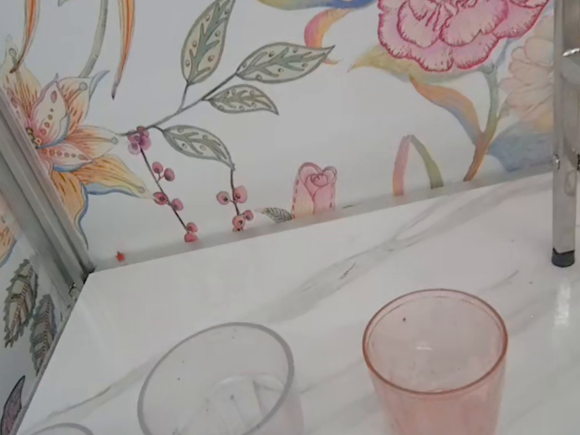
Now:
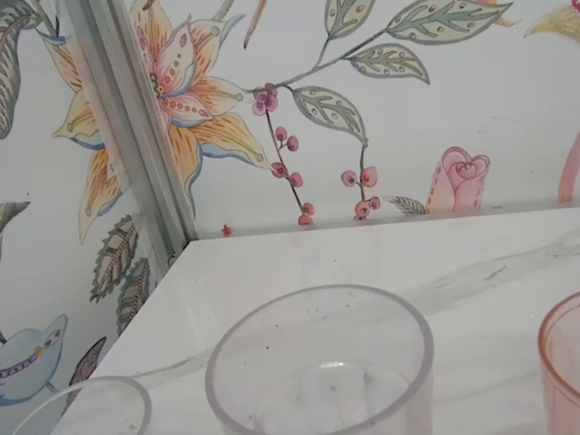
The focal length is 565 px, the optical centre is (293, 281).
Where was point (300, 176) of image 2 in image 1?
[180, 201]
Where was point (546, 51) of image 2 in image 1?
[366, 80]
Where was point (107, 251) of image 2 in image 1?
[12, 297]
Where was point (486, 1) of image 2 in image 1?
[314, 45]
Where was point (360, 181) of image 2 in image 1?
[233, 198]
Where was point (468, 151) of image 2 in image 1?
[318, 165]
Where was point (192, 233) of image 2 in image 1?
[88, 263]
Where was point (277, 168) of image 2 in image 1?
[159, 197]
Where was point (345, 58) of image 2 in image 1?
[204, 99]
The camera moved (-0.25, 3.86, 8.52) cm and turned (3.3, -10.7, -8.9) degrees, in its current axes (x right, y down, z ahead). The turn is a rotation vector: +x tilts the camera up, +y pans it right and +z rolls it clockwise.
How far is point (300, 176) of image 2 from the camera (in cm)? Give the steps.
In image 1: (180, 201)
Lens distortion: small, but non-square pixels can throw off triangulation
Depth by eye ≈ 52.9 cm
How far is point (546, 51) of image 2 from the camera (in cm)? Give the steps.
In image 1: (366, 80)
Lens distortion: small, but non-square pixels can throw off triangulation
Depth by eye ≈ 43.1 cm
